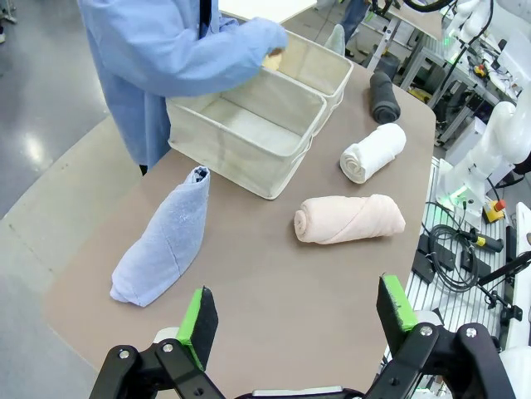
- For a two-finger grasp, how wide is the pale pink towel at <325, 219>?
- 85mm
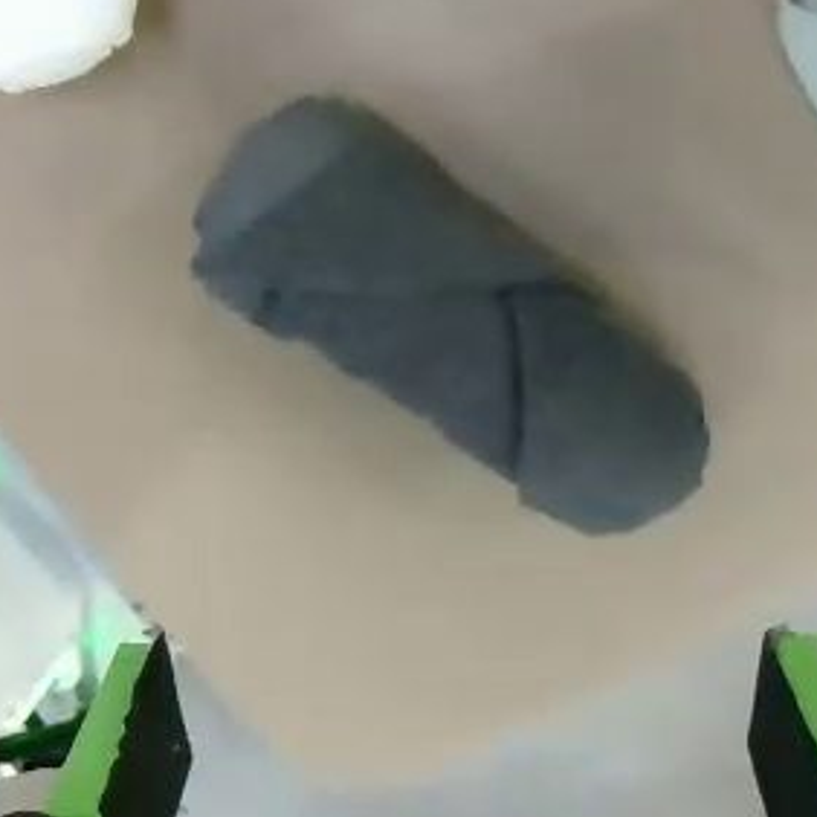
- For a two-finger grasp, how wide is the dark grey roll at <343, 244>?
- 76mm
